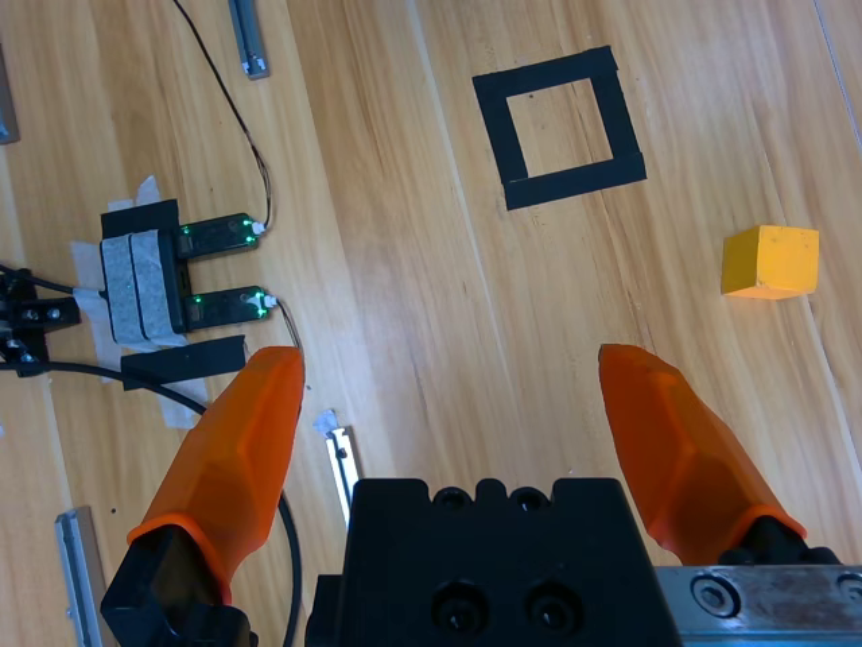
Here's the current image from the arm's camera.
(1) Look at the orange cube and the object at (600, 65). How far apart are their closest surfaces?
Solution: 6.9 centimetres
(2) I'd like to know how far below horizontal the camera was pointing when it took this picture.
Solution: 85 degrees
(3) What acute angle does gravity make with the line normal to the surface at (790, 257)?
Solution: 1 degree
